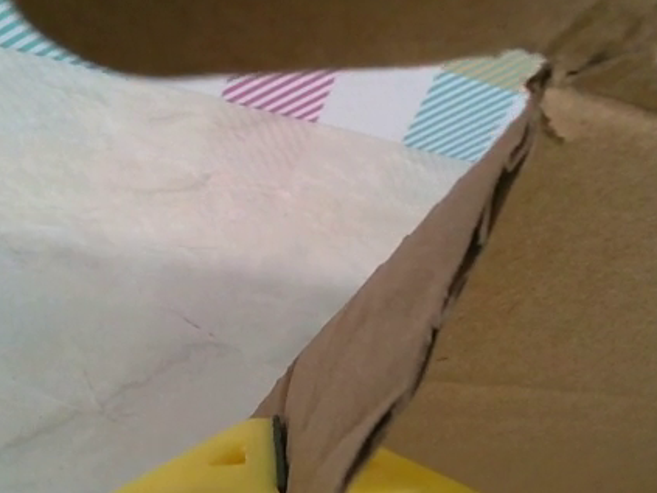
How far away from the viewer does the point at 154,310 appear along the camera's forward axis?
293 millimetres

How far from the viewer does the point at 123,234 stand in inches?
12.83

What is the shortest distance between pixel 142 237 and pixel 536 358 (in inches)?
10.14

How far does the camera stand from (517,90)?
0.57 m

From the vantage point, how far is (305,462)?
0.253 ft

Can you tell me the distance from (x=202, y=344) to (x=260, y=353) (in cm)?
2.9

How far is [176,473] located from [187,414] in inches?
7.52

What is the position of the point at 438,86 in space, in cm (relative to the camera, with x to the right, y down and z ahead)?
(9.7, -14.1, 54.3)

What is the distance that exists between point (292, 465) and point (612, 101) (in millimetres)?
57

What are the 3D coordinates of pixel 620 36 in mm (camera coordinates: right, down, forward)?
(29, -21, 61)

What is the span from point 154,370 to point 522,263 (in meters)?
0.21

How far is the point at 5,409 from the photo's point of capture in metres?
0.22

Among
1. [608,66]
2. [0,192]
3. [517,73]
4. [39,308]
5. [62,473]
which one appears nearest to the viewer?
[608,66]

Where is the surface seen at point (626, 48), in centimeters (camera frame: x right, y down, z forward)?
(3.0, -2.0, 6.3)

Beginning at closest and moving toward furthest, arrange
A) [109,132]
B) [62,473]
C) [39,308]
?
1. [62,473]
2. [39,308]
3. [109,132]

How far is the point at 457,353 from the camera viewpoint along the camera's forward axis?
0.11 metres

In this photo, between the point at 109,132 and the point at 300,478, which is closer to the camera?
the point at 300,478

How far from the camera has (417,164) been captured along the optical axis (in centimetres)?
55.4

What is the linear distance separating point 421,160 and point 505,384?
456 mm

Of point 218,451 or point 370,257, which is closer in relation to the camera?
point 218,451

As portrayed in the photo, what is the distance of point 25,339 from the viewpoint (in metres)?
0.25

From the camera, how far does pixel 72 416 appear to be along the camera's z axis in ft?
0.77
